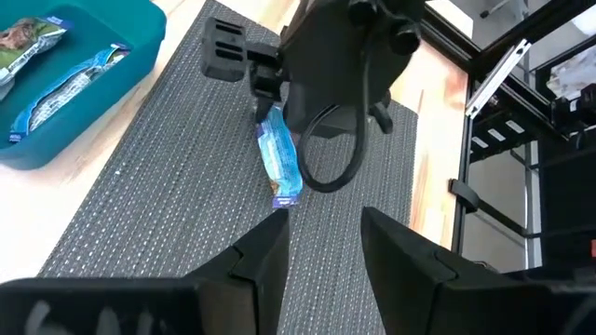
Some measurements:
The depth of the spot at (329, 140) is 15.8 in.
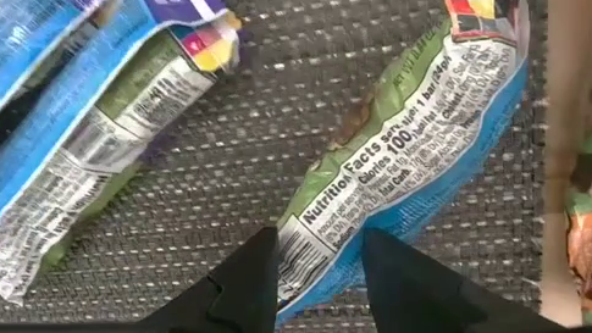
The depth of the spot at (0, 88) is 4.2 in.
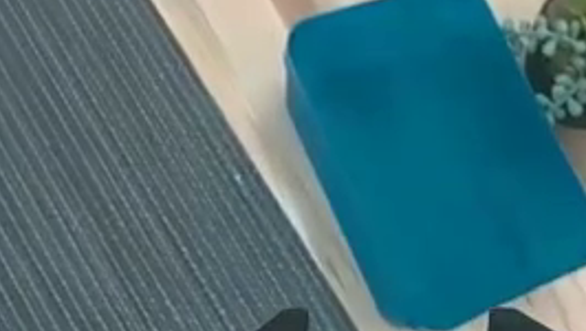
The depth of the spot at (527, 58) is 17.8 in.
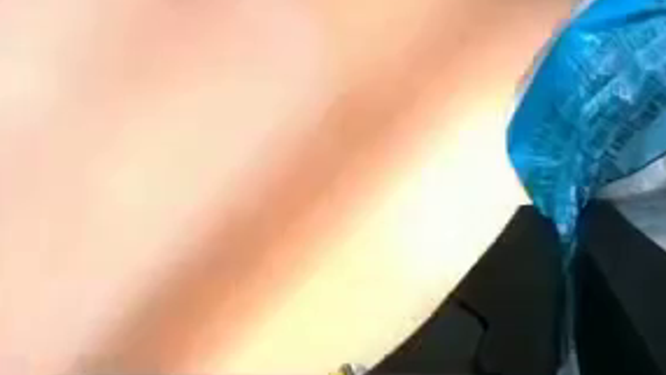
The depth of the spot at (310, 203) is 11.6 in.
